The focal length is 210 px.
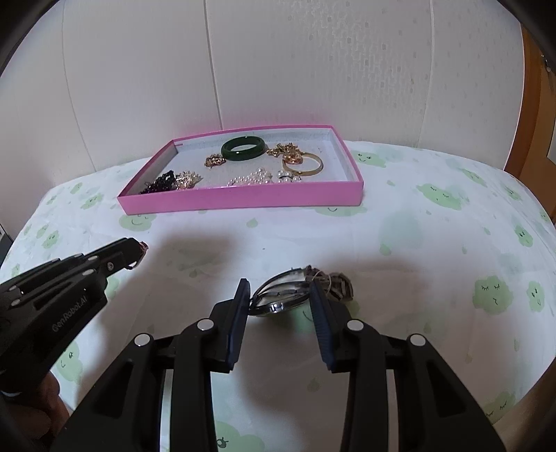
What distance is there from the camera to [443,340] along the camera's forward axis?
10.7cm

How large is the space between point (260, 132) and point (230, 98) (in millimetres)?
84

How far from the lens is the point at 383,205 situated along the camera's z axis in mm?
213

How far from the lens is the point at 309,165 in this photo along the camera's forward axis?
10.96 inches

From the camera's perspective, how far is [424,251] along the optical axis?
0.166 meters

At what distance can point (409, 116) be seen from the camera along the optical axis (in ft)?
0.985

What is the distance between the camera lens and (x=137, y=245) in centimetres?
13.7

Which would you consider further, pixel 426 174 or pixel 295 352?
pixel 426 174

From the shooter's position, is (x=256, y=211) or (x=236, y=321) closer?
(x=236, y=321)

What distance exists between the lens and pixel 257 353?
121 millimetres

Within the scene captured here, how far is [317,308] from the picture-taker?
0.097m

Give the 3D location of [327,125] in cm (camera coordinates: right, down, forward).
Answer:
(8.3, -18.1, 32.0)

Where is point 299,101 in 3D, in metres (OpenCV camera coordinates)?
(0.036, -0.223, 0.311)

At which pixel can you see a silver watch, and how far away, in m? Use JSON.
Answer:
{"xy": [281, 296], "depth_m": 0.114}

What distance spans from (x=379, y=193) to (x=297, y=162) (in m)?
0.118

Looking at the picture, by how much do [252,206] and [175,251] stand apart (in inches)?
3.55

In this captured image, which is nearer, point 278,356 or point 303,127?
point 278,356

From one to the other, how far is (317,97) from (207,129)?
8.13 inches
